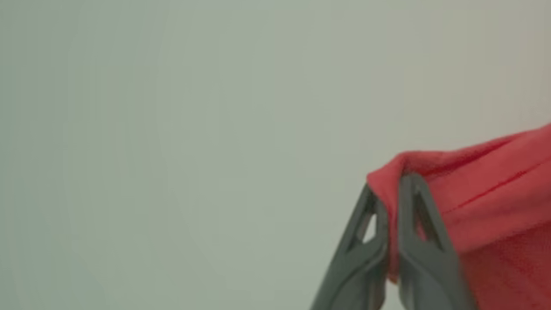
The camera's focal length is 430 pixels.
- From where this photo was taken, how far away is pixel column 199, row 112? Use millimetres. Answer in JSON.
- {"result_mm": 327}
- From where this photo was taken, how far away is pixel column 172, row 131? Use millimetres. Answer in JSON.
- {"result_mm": 332}
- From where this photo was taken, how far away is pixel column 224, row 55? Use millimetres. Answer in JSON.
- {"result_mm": 322}
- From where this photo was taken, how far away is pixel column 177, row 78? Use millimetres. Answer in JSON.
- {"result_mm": 334}
